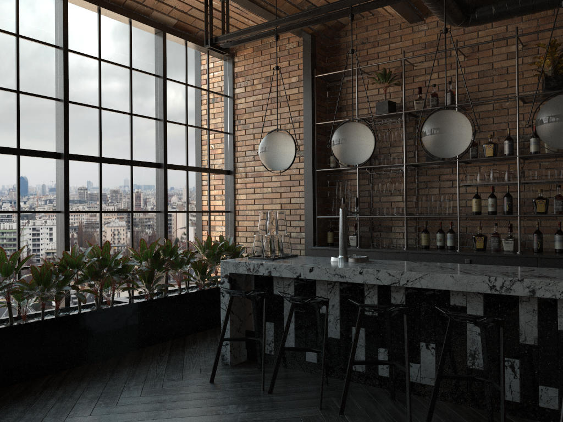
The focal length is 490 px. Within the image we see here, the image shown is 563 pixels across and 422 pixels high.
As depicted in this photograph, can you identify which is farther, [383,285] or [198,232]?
[198,232]

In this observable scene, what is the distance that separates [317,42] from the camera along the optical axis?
612cm

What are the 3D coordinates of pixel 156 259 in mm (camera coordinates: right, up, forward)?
(-1292, -497, 5036)

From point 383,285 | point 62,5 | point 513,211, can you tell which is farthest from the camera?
point 513,211

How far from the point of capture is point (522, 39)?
4971 mm

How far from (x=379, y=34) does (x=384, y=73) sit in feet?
2.10

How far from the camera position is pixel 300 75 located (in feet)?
19.8

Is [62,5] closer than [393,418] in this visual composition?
No

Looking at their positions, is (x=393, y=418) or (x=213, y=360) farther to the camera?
(x=213, y=360)

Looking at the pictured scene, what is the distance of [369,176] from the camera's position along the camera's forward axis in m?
5.90

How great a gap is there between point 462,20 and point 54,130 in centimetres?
401

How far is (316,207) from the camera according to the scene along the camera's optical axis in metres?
5.95

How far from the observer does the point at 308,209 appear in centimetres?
596

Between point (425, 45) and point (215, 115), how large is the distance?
275 cm

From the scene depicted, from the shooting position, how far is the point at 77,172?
4828mm

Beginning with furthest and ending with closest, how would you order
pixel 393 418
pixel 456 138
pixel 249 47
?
pixel 249 47 → pixel 456 138 → pixel 393 418

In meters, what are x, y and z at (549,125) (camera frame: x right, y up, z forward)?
(1.62, 0.52, 2.94)

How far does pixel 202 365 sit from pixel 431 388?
190 cm

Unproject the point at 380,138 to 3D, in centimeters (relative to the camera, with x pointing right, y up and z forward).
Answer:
(112, 82, 550)

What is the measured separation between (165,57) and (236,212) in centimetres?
218

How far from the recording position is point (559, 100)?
9.62 feet

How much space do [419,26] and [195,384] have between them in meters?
4.51

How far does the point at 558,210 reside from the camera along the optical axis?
15.0 feet
